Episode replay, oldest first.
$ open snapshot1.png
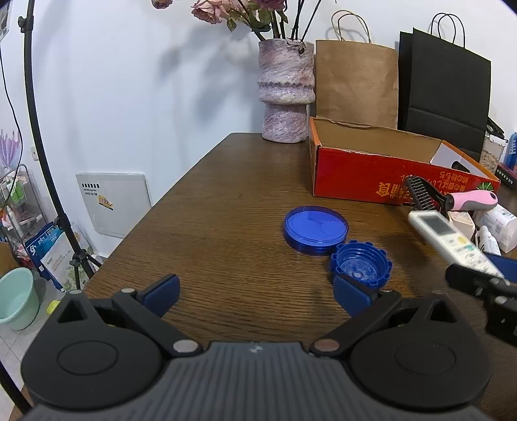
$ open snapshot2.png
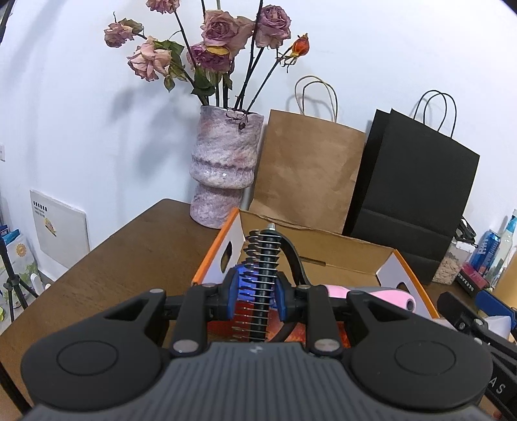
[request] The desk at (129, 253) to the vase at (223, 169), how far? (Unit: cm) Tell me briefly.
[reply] About 22.2 cm apart.
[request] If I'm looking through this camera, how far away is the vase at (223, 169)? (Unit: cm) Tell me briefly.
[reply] The vase at (223, 169) sits about 43.1 cm away.
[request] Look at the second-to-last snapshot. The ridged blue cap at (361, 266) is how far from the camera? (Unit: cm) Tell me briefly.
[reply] 19.4 cm or so.
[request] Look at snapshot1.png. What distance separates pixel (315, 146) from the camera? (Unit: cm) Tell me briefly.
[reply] Roughly 28.5 cm from the viewpoint.
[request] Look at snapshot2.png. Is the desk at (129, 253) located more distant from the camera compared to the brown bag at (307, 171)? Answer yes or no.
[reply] no
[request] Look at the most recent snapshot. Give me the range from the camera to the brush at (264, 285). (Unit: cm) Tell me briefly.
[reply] 14.0 cm from the camera.
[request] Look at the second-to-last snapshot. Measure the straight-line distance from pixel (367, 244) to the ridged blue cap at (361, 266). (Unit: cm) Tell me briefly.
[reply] It's about 2.1 cm.
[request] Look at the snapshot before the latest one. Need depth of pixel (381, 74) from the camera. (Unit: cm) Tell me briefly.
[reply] Looks like 43.4 cm.
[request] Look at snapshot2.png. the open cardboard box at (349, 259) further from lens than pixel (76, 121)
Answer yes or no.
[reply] no
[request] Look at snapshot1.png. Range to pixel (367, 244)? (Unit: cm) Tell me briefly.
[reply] It's roughly 20.1 cm from the lens.
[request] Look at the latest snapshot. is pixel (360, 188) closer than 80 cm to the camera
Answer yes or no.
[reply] yes
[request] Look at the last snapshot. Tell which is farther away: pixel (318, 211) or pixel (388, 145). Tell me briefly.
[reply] Pixel (318, 211) sits farther back.
